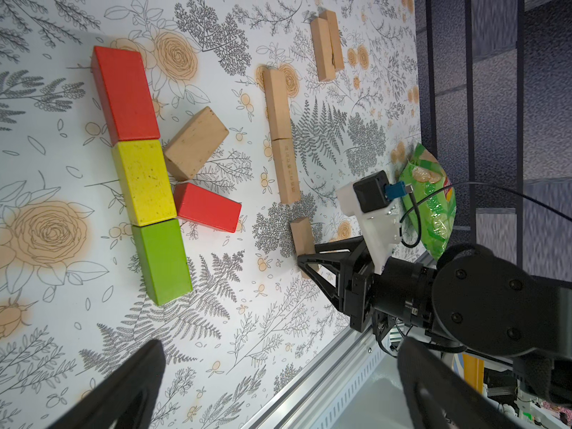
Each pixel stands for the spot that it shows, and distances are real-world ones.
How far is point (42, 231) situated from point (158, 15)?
0.19m

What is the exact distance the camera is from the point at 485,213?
66.3cm

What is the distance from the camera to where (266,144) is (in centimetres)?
29.6

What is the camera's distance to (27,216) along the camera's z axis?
156 millimetres

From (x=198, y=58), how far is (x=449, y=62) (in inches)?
27.78

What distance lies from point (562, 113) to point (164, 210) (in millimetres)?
792

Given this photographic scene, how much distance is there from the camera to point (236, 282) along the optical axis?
0.27 m

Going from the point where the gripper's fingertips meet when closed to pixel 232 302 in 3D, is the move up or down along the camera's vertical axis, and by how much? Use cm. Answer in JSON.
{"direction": "down", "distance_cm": 4.2}

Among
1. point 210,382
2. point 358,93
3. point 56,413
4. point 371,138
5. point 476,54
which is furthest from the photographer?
point 476,54

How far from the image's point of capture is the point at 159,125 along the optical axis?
211mm

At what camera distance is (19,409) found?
6.11 inches

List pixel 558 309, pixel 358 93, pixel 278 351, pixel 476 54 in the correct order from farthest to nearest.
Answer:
1. pixel 476 54
2. pixel 358 93
3. pixel 278 351
4. pixel 558 309

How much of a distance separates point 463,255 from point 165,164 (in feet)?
0.76

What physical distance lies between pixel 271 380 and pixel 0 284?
279 millimetres

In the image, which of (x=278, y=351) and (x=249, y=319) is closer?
(x=249, y=319)

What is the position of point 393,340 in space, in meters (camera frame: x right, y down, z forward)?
(0.220, 0.245, 0.508)

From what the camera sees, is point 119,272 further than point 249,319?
No

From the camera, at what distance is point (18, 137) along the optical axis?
15.2 centimetres

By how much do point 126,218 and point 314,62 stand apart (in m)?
0.32

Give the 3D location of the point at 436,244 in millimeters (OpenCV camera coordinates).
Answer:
(328, 62, 542)

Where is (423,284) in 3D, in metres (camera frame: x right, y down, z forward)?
(0.133, 0.063, 0.239)

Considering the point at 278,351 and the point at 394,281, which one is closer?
the point at 394,281

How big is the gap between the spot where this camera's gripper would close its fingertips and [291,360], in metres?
0.28

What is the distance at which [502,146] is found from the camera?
0.61m

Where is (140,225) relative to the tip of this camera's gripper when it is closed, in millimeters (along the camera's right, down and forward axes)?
(-107, -42, 82)

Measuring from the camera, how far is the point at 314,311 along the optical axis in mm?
365

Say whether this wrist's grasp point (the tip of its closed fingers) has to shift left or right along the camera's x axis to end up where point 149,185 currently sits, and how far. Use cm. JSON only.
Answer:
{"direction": "left", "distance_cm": 10.1}
